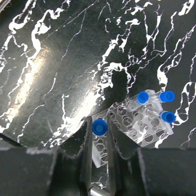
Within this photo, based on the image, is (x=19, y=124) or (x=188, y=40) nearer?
(x=188, y=40)

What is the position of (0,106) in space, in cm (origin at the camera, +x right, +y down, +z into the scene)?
(-17.6, 1.4, 28.9)

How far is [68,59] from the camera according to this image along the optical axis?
27.4cm

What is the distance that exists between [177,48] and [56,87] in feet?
0.709

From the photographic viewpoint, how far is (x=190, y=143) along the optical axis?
10.97 inches

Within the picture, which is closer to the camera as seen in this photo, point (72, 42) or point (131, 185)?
point (131, 185)

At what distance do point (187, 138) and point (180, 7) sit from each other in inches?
8.70

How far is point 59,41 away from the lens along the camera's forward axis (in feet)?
0.890

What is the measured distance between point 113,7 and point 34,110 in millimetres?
221

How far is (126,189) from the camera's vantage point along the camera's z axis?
52 millimetres

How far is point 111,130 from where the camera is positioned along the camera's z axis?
4.25 inches

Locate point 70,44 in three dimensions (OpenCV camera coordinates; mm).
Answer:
(-47, -90, 271)

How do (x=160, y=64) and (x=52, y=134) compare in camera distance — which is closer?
(x=160, y=64)

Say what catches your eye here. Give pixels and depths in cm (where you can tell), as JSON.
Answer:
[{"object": "blue cap", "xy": [99, 127], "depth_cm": 13.1}, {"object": "clear perforated rack", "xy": [129, 123]}]

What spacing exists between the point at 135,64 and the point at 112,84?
0.169ft

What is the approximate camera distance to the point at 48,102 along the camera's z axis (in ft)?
0.931

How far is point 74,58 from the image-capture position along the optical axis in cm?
27.3

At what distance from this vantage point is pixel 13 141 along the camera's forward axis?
29.5 centimetres
